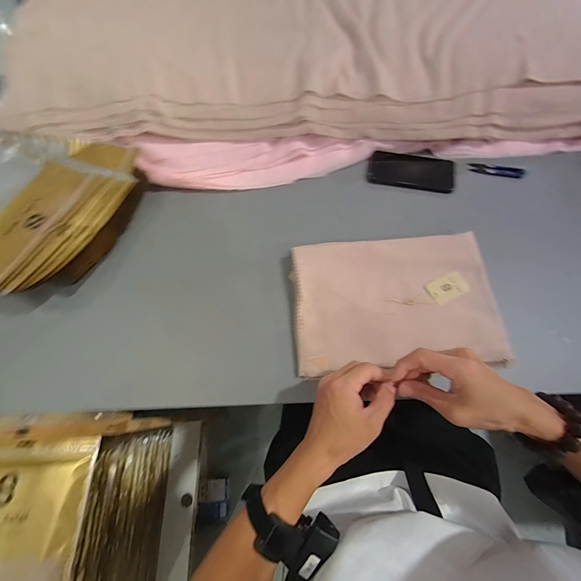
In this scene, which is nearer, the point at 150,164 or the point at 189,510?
the point at 150,164

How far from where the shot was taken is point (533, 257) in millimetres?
603

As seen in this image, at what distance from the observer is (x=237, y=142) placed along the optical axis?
0.555 metres

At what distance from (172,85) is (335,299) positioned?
1.639 feet

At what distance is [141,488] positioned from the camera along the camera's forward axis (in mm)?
581

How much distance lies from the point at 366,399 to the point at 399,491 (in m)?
0.168

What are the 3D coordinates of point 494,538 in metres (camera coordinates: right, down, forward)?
(0.285, 0.345, 0.393)

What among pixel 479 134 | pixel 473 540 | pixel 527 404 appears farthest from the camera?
pixel 479 134

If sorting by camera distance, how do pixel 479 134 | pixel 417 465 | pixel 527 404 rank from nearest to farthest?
pixel 527 404
pixel 417 465
pixel 479 134

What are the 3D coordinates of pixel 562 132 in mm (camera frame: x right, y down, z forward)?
(575, -334, 596)

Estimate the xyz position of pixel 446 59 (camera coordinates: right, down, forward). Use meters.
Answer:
(0.298, -0.441, 0.538)

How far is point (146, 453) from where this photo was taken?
607mm

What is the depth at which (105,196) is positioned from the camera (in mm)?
478

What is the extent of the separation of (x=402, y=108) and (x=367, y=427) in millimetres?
542

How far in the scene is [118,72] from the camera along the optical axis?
1.701 ft

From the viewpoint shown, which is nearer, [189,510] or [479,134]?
[479,134]

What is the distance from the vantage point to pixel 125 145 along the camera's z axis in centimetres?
54.6

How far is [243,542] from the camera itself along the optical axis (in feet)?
0.967

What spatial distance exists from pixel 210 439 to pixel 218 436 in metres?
0.029

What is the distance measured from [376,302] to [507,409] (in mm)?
214

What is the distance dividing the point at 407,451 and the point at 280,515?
26.9 cm

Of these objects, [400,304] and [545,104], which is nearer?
[400,304]

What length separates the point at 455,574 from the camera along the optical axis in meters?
0.322
